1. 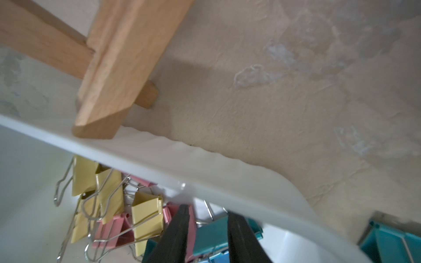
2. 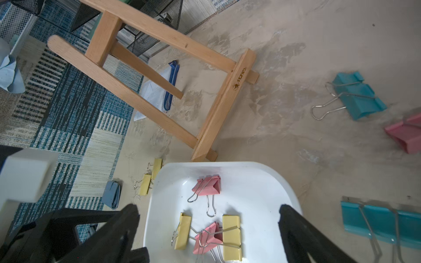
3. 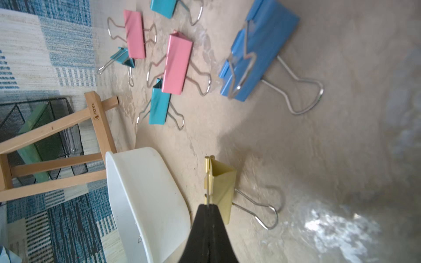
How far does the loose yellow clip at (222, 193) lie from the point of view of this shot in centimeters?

11.5cm

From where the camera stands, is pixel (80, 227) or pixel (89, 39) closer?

pixel (89, 39)

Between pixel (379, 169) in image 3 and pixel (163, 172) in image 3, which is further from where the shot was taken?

pixel (163, 172) in image 3

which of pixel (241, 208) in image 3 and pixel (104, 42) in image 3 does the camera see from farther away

pixel (104, 42) in image 3

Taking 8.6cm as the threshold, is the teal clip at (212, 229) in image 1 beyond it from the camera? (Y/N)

Y

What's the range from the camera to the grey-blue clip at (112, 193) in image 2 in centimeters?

51.6cm

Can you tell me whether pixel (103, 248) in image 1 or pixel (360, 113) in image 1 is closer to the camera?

pixel (360, 113) in image 1

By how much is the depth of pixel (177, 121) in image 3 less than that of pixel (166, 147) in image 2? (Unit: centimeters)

22.2cm

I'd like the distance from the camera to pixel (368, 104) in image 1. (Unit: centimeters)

9.3cm

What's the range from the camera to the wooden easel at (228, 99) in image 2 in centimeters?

23.6cm

